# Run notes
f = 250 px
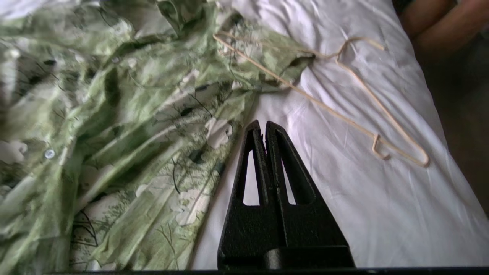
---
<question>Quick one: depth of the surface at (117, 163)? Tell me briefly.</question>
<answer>Somewhere near 32.3 cm.</answer>
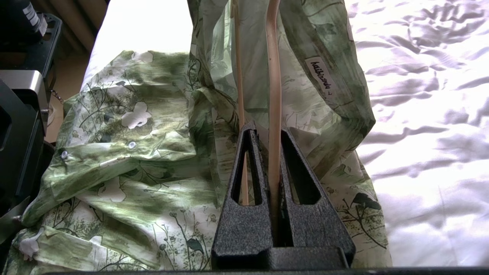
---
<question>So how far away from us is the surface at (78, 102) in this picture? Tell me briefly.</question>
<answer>Looks like 42.0 cm.</answer>
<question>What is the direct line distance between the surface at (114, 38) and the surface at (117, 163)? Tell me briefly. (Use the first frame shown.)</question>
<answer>It comes to 31.3 cm.</answer>
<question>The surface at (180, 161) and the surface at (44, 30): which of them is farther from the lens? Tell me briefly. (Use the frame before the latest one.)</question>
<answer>The surface at (44, 30) is the more distant one.</answer>
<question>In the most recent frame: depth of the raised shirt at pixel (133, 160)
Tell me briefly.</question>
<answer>34.8 cm, roughly.</answer>
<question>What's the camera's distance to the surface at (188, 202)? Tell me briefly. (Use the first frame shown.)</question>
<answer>Around 29.0 cm.</answer>
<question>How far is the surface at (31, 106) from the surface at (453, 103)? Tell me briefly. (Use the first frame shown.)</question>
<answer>Somewhere around 156.5 cm.</answer>
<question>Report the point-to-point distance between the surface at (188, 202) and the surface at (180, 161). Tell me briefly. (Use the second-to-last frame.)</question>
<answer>Approximately 5.6 cm.</answer>
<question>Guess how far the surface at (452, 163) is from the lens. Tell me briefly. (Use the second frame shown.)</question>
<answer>Somewhere near 33.7 cm.</answer>
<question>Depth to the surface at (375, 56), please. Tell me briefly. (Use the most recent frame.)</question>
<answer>Estimated at 46.4 cm.</answer>
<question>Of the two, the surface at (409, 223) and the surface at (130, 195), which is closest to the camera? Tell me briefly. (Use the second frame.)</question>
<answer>The closer one is the surface at (409, 223).</answer>
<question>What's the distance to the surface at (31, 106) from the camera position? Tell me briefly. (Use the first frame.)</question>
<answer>Looks like 38.0 cm.</answer>
